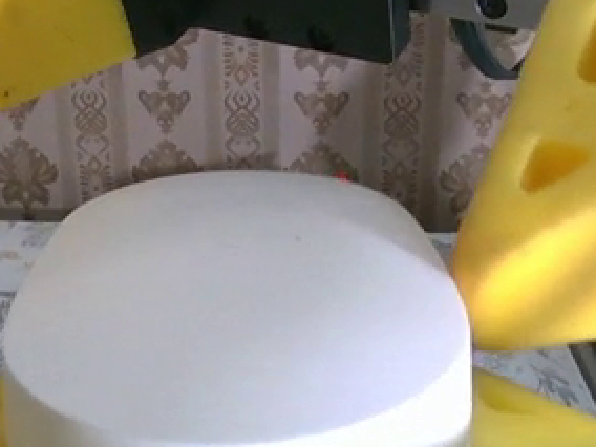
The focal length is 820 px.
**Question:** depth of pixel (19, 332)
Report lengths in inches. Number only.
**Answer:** 2.5

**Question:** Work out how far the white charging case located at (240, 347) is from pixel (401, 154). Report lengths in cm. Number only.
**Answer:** 68.6

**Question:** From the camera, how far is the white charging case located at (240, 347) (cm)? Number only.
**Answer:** 6.1

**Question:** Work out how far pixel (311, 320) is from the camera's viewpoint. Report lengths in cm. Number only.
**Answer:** 6.4

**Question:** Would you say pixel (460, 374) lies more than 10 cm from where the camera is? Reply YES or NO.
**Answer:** NO

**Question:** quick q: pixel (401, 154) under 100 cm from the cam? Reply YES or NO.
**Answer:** YES

